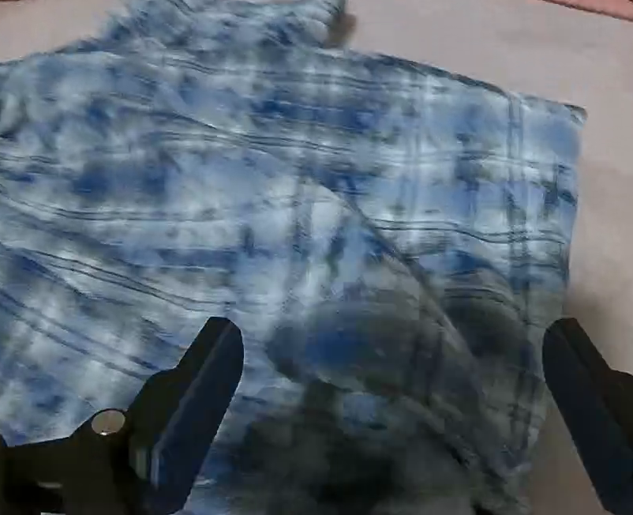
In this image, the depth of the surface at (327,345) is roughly 15.7 centimeters.
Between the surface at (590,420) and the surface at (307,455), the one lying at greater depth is the surface at (307,455).
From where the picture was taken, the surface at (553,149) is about 24.2 centimeters away.
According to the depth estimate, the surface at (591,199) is 23.4 centimeters from the camera.
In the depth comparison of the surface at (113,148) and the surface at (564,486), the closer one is the surface at (564,486).
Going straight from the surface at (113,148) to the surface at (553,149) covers 24.9 centimeters.
